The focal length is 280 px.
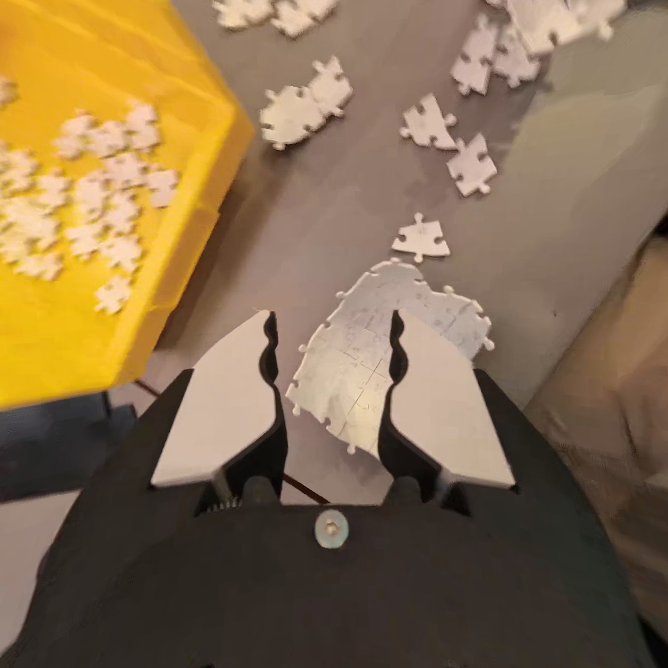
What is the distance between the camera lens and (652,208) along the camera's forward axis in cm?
18.3

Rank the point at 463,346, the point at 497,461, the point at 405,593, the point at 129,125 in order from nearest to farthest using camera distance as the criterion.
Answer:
the point at 405,593
the point at 497,461
the point at 463,346
the point at 129,125

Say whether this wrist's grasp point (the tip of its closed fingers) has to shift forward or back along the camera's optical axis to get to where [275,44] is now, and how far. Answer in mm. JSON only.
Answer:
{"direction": "forward", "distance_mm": 70}

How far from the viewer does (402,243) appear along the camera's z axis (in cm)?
20.6

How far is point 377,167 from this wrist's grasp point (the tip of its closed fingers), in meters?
0.134

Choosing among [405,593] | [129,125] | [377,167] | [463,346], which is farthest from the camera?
[129,125]

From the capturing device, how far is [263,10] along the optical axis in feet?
0.685

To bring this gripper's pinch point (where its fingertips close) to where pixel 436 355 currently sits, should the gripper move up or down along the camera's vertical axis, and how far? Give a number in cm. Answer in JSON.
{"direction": "down", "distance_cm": 1.7}

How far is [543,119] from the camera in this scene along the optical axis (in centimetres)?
18.9

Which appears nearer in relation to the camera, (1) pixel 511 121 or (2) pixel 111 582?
(2) pixel 111 582

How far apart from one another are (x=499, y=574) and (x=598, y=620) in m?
0.015

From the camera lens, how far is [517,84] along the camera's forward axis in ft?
0.613

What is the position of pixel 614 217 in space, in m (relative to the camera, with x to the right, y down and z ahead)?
(0.187, -0.077, 0.186)

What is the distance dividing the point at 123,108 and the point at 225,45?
9.9 centimetres

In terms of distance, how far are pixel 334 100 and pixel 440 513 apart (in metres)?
0.257

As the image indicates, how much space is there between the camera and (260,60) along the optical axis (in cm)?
21.5

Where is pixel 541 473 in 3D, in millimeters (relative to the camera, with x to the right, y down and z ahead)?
(45, 30, 61)

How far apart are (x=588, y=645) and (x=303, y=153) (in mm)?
260

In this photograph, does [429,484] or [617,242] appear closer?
[429,484]

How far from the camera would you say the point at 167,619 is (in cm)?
4.0

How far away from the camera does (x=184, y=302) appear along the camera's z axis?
241 mm

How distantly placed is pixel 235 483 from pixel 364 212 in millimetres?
199

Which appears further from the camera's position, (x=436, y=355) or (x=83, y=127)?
(x=83, y=127)

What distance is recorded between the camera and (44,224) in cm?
24.8

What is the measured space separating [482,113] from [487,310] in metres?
0.137

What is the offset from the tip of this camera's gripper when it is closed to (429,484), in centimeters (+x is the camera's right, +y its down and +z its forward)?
(2.2, 4.5, -7.8)

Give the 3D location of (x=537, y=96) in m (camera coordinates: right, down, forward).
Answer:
(0.136, -0.159, 0.188)
